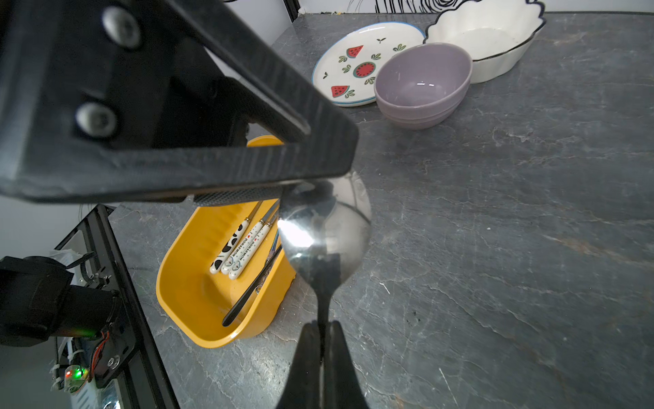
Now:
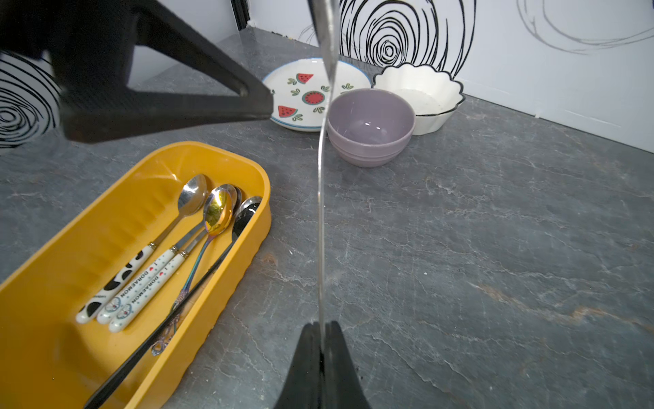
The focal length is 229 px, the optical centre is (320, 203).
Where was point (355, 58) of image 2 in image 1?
[409, 11]
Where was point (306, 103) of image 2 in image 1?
[358, 77]
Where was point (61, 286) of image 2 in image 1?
[199, 249]
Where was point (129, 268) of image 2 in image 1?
[235, 237]
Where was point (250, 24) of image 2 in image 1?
[301, 11]
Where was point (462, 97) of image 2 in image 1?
[542, 21]
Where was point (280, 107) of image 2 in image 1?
[333, 88]
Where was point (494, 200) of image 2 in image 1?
[588, 140]
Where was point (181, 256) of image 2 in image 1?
[267, 226]
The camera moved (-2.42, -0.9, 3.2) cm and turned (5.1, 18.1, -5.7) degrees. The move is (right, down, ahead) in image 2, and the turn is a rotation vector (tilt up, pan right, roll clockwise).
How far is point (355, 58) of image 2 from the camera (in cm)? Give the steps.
Same point in image 1: (409, 11)
Lens distortion: small, but non-square pixels can throw off triangulation
Depth by eye ≈ 55.0 cm
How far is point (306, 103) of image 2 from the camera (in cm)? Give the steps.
Same point in image 1: (358, 77)
Lens distortion: small, but non-square pixels can throw off triangulation
Depth by eye ≈ 41.1 cm
